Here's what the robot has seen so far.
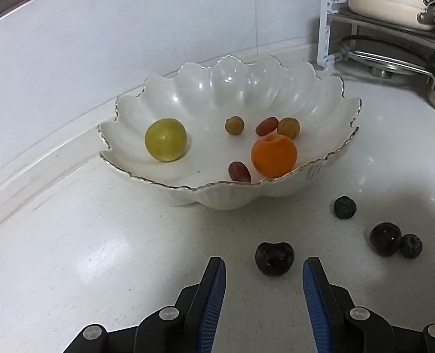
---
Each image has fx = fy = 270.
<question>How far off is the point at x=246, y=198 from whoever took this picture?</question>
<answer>20.2 cm.</answer>
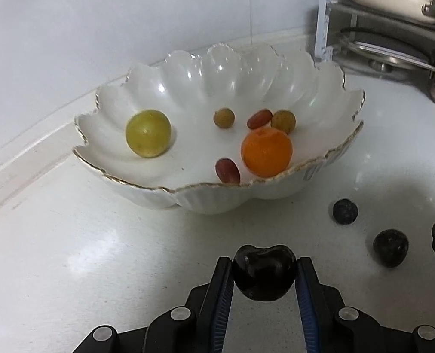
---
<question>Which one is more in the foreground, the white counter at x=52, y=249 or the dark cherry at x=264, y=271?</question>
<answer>The dark cherry.</answer>
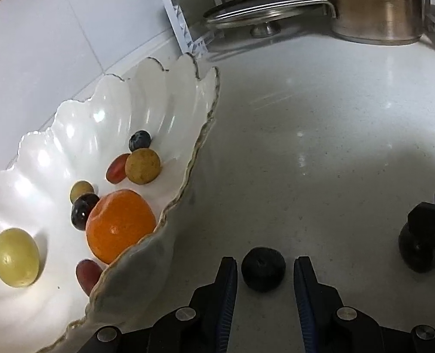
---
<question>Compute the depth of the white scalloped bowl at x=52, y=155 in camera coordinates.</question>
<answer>26.1 cm.</answer>
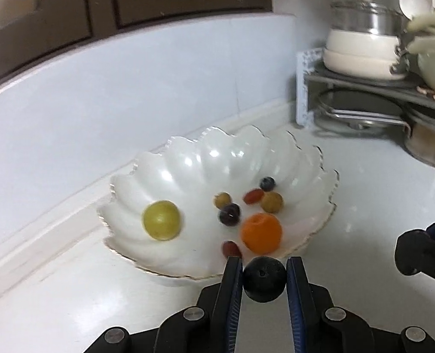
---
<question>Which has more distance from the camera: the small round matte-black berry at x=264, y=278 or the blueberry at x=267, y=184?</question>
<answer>The blueberry.</answer>
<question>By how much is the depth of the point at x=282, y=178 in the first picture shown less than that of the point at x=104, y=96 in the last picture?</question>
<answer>15.4 cm.</answer>
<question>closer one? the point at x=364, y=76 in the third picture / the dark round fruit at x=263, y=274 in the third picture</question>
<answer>The dark round fruit at x=263, y=274 in the third picture.</answer>
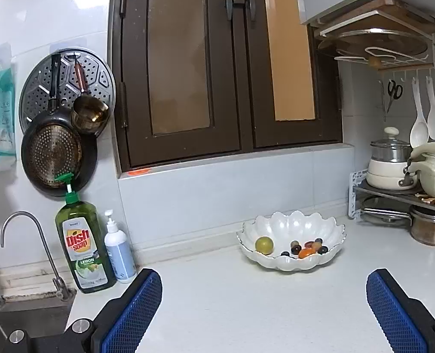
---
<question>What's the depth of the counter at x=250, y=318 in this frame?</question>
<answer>44.8 cm.</answer>
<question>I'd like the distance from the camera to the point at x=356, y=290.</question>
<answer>46.0 cm.</answer>
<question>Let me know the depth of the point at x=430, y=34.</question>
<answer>48.7 cm.</answer>
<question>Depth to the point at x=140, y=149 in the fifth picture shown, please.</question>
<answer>74.7 cm.</answer>
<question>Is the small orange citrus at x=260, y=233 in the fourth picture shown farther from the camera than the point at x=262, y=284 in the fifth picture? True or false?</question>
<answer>False.</answer>
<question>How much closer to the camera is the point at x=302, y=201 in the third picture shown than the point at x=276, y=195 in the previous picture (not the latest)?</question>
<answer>17.6 cm.</answer>
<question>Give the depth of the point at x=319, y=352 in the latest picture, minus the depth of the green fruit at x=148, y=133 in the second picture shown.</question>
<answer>7.7 cm.</answer>
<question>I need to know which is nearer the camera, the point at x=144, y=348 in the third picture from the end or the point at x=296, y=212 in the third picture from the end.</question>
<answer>The point at x=144, y=348 in the third picture from the end.</answer>
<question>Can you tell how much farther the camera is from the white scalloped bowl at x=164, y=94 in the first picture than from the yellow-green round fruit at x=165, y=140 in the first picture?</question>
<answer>8.0 cm.</answer>
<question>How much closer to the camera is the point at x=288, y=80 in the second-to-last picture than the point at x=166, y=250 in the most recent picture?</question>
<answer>17.1 cm.</answer>
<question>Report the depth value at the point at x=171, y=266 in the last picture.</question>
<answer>68.7 cm.</answer>
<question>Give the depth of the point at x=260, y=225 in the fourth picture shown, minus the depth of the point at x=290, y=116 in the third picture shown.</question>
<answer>5.6 cm.</answer>
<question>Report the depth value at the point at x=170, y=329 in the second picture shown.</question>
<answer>7.0 cm.</answer>
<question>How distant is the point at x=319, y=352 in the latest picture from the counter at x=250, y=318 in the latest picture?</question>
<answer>15.4 cm.</answer>
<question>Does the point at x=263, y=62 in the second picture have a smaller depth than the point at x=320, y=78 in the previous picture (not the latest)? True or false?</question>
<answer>True.</answer>
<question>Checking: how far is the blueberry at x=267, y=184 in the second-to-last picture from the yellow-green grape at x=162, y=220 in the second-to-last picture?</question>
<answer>15.4 cm.</answer>
